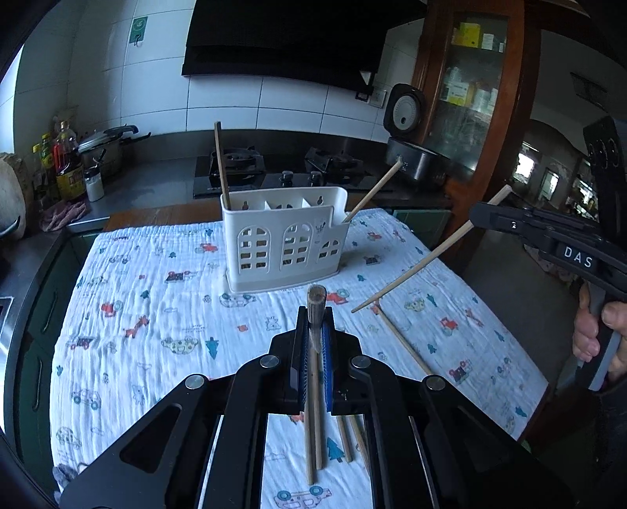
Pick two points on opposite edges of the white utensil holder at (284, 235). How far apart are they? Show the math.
Physical size ≈ 15.5 cm
Edges: (282, 188), (290, 287)
Size in pixels = √((290 - 282)² + (287 - 188)²) = 99 px
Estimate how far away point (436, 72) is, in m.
0.935
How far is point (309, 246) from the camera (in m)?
0.357
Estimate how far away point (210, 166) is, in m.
0.743
